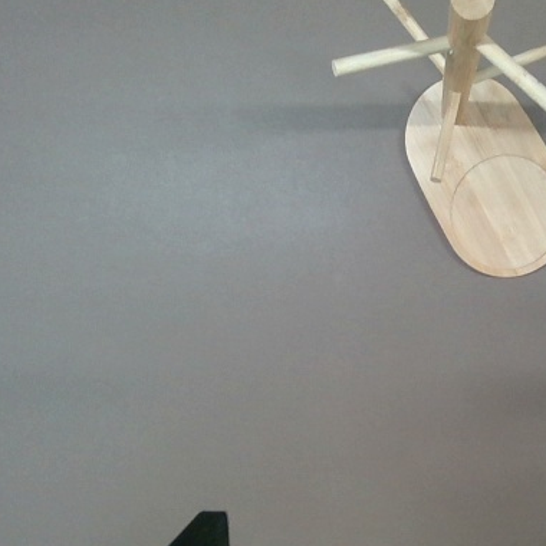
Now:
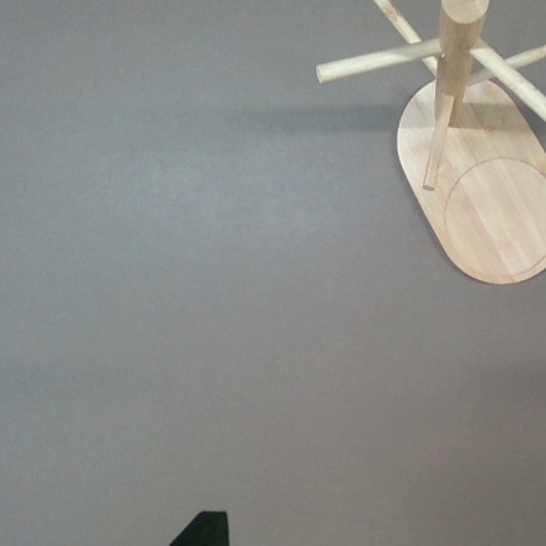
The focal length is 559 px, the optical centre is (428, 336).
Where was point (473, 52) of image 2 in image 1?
[479, 48]
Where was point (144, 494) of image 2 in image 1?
[156, 481]
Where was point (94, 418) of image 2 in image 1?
[109, 406]
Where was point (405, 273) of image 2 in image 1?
[412, 266]
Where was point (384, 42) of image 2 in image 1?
[394, 40]
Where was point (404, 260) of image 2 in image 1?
[411, 254]
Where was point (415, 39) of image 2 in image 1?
[424, 37]
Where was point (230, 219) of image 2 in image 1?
[243, 213]
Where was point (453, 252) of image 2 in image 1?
[458, 245]
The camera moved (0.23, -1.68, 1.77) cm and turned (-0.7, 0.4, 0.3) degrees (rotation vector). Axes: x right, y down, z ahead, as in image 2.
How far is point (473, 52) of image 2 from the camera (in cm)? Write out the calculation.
Same point in image 1: (479, 48)
Lens distortion: small
Corrected for the turn = (479, 48) rotated by (0.7, -0.4, -0.3) degrees = (474, 39)
Shift in y = 39 - 52 = -13 px
Pixels from centre = 39 - 336 = -297 px
Depth = (focal length * move down - pixels from centre * move ahead) / shift = (559 * (-1.68) - (-297) * 1.77) / (-13) = (-939.12 - (-525.69)) / (-13) = -413.43 / (-13) = 31.8 cm
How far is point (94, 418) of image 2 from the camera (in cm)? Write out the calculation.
Same point in image 1: (109, 406)
Lens distortion: small
Corrected for the turn = (109, 406) rotated by (0.7, -0.4, -0.3) degrees = (105, 401)
Shift in y = 401 - 418 = -17 px
Pixels from centre = 401 - 336 = 65 px
Depth = (focal length * move down - pixels from centre * move ahead) / shift = (559 * (-1.68) - 65 * 1.77) / (-17) = (-939.12 - 115.05) / (-17) = -1054.17 / (-17) = 62.0 cm
